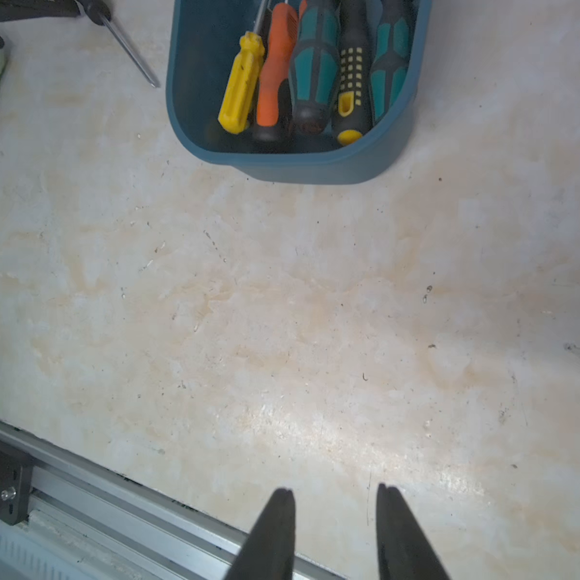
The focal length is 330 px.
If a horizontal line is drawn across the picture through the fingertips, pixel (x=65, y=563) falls below it.
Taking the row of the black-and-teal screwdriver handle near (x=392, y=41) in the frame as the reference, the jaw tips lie below it.
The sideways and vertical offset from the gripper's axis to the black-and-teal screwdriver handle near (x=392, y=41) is 3.2 centimeters right and 13.5 centimeters up.
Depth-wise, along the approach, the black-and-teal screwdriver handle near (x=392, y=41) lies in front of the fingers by 18.5 centimeters.
